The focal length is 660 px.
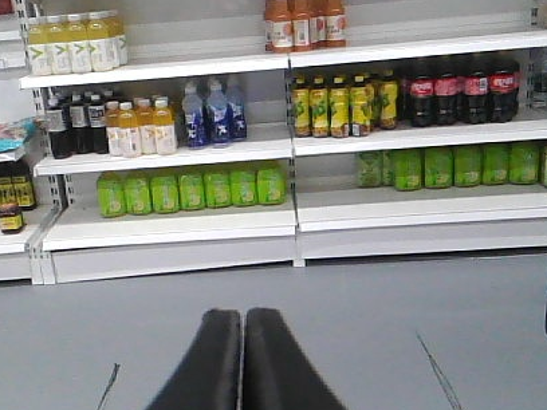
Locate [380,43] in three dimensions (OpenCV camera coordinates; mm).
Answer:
(382, -584, 2413)

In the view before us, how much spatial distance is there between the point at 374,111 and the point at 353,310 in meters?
0.72

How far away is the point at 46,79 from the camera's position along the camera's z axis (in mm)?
2138

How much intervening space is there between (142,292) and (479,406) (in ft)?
3.68

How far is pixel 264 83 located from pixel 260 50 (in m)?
0.14

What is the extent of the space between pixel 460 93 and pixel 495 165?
0.32 metres

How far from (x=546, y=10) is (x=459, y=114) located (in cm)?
46.6

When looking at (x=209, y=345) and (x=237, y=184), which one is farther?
(x=237, y=184)

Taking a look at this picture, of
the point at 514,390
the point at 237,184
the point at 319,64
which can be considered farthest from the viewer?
the point at 237,184

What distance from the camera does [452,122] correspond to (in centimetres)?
233.5

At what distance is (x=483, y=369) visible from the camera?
1.72 meters

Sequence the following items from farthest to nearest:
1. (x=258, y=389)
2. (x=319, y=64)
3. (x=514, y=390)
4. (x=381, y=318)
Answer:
1. (x=319, y=64)
2. (x=381, y=318)
3. (x=514, y=390)
4. (x=258, y=389)

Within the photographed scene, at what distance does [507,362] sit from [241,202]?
1072mm

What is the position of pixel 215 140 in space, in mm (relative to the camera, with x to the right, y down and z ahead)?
(-205, -226, 2296)

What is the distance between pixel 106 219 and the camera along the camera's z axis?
95.63 inches

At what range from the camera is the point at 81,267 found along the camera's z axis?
2.29 metres

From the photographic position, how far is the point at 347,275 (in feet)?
7.33

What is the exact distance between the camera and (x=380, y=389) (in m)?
1.66

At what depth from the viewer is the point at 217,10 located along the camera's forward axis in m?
2.37

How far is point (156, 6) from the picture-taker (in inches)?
92.81

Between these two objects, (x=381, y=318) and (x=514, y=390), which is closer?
(x=514, y=390)

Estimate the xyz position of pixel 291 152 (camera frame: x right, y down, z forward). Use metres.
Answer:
(0.059, -0.178, 2.231)

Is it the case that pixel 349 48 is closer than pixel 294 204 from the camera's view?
Yes
